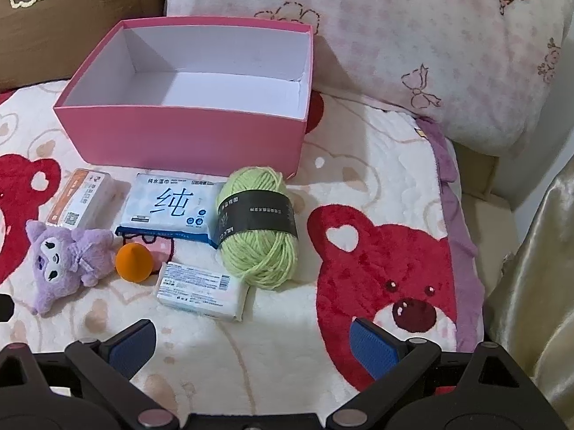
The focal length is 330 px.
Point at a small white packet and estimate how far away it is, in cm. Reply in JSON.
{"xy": [202, 292], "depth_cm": 30.6}
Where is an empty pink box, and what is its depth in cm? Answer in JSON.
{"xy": [184, 137], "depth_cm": 33.1}
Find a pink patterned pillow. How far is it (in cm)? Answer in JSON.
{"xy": [410, 31], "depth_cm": 34.2}
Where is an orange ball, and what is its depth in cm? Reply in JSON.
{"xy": [134, 263], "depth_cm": 31.1}
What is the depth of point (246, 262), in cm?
28.8
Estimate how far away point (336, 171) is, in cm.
39.2
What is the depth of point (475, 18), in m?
0.29
